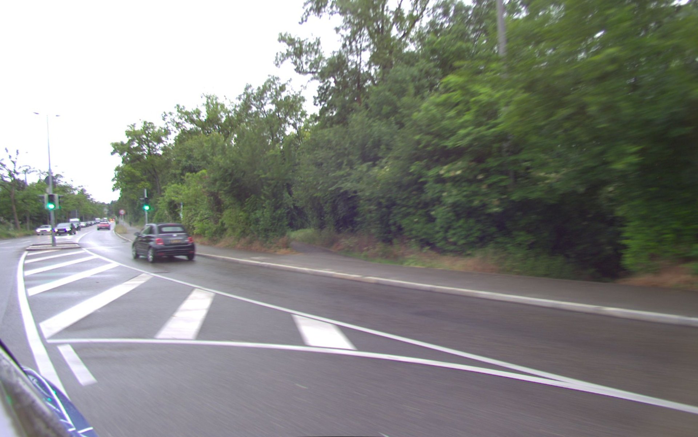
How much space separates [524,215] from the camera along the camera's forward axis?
38.4 feet

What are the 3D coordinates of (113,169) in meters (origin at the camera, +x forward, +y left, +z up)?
(61.41, 38.90, 7.84)

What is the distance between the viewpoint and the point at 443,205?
41.5 feet

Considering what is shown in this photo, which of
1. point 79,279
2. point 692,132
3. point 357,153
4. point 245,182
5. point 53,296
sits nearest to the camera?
point 692,132

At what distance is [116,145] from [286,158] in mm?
62564

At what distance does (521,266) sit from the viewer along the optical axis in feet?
34.5

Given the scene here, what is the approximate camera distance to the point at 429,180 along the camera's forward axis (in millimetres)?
13057

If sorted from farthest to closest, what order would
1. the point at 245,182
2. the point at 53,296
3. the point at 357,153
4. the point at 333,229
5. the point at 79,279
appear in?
1. the point at 333,229
2. the point at 245,182
3. the point at 357,153
4. the point at 79,279
5. the point at 53,296

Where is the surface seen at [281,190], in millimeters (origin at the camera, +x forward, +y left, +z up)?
(16996, 2891, 1233)

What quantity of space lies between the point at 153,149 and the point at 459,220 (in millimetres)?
65935

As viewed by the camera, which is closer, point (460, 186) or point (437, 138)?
point (460, 186)

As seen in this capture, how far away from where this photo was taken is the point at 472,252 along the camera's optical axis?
11.6m

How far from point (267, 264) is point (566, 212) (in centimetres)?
995

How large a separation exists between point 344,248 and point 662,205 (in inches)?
479

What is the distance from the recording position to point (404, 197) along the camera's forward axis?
44.7 feet

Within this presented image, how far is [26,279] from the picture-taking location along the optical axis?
1029 centimetres

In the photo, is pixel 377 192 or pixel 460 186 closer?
pixel 460 186

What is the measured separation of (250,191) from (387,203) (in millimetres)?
8467

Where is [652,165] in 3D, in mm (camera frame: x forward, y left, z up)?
(7870, -6689, 1099)

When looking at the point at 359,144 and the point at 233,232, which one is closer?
the point at 359,144

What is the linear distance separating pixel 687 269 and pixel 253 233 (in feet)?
52.9

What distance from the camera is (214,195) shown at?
22.4 m

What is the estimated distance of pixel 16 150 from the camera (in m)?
47.6
